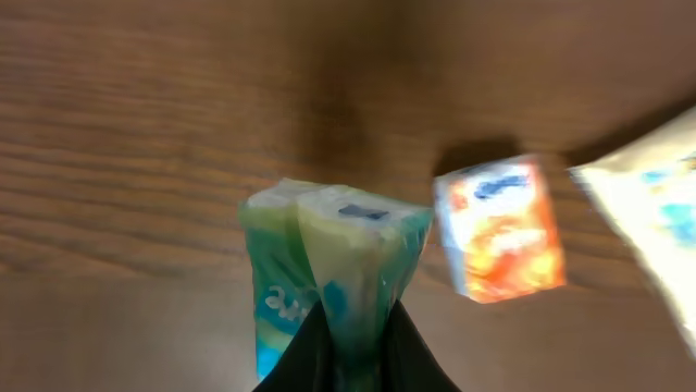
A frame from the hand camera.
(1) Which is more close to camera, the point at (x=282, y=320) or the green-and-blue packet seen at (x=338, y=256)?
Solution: The green-and-blue packet seen at (x=338, y=256) is nearer.
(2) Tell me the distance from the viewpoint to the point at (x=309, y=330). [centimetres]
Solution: 8 centimetres from the camera.
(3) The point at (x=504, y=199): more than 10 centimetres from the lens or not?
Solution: Yes.
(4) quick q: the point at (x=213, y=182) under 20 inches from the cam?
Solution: Yes.
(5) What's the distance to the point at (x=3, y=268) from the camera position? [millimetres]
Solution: 204 millimetres, roughly.
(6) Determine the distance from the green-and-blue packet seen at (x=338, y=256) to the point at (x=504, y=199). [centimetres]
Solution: I get 14 centimetres.
